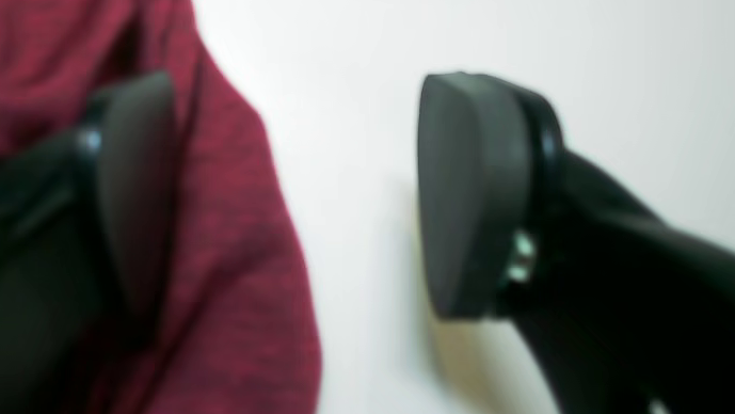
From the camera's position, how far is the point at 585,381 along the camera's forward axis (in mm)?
84

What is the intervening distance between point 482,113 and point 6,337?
6.8cm

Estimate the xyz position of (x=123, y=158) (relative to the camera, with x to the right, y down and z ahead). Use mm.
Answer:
(-38, -7, 86)

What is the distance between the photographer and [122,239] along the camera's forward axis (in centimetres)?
8.6

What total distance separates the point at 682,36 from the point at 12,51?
0.586 feet

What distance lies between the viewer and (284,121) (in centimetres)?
14.0

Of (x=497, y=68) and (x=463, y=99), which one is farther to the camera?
(x=497, y=68)

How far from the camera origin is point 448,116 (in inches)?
3.74

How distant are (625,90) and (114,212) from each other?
0.14 metres

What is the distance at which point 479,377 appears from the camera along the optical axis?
140 millimetres

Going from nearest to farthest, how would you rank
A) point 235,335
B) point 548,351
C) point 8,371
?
point 8,371 → point 548,351 → point 235,335

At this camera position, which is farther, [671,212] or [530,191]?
[671,212]

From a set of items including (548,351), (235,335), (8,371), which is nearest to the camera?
(8,371)

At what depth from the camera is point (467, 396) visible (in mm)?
139

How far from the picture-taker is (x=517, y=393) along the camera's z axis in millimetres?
142

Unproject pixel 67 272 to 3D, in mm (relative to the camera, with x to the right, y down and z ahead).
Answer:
(-42, 9, 79)

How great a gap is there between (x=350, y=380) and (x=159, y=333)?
43 millimetres

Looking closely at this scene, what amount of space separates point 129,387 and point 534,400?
8.9 cm

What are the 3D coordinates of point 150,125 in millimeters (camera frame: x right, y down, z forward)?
(-38, -14, 97)

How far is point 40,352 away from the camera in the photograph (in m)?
0.08

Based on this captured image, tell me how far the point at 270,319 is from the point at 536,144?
71 mm

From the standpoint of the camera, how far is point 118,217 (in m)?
0.09

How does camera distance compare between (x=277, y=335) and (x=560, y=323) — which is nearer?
(x=560, y=323)
